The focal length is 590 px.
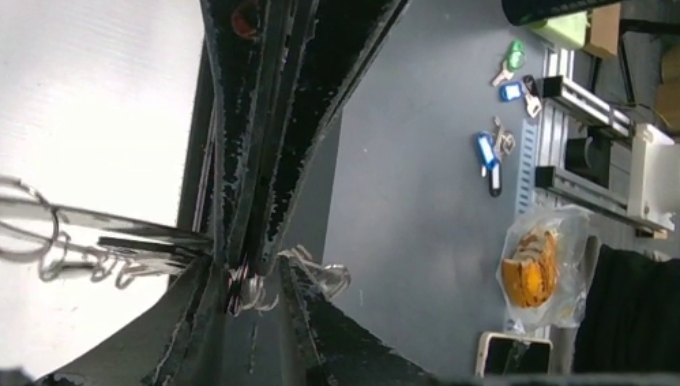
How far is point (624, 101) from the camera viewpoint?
3327mm

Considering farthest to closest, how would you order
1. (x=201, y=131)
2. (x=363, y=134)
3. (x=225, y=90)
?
(x=363, y=134), (x=201, y=131), (x=225, y=90)

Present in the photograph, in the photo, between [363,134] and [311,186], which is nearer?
[311,186]

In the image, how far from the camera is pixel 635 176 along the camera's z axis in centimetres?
102.4

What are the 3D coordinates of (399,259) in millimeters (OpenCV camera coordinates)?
(60, 70, 635)

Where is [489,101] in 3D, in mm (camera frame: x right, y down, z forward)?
(181, -112, 760)

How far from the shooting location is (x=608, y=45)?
291.1 cm

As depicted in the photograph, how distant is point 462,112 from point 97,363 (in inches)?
26.56

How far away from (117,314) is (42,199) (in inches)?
3.87

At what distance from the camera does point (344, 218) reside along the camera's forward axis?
0.575 metres

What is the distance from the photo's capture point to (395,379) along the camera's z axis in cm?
7.4

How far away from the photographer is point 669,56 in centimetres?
376.4

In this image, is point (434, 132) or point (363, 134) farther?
point (434, 132)

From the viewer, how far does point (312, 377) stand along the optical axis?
0.075 meters

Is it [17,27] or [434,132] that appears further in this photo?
[434,132]

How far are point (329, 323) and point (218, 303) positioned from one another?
3.4 cm

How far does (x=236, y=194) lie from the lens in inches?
4.40

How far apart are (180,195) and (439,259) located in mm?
342

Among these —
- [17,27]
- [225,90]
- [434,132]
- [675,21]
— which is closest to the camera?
[225,90]

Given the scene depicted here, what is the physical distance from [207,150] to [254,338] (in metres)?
0.162

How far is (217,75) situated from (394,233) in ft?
1.766

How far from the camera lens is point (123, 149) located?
409 mm

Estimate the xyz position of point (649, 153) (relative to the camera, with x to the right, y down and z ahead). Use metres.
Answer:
(0.492, -0.063, 1.026)
